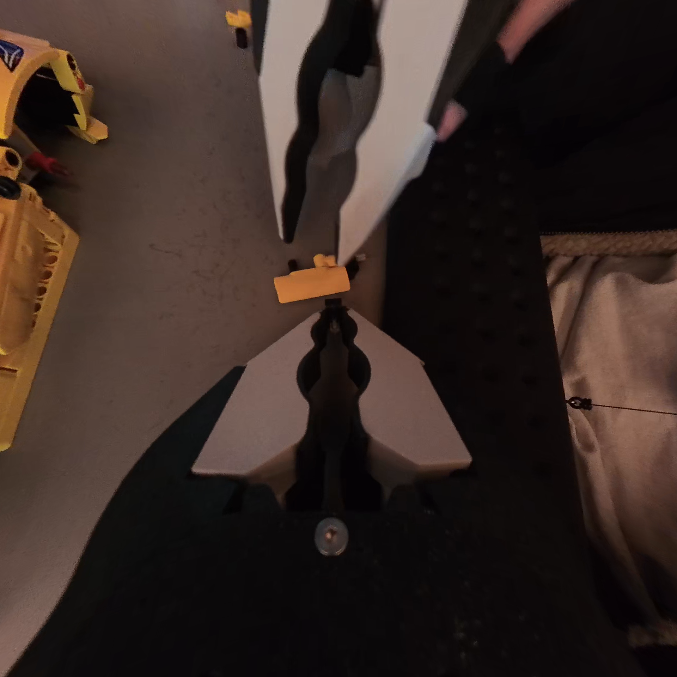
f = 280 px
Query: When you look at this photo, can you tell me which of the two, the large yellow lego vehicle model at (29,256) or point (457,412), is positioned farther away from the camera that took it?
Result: The large yellow lego vehicle model at (29,256)
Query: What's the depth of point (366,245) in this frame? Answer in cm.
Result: 17.6 centimetres
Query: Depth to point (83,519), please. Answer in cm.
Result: 11.4 centimetres
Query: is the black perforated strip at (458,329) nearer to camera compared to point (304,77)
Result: No
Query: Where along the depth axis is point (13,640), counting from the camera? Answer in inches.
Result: 4.0 inches
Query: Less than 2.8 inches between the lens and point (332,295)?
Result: No
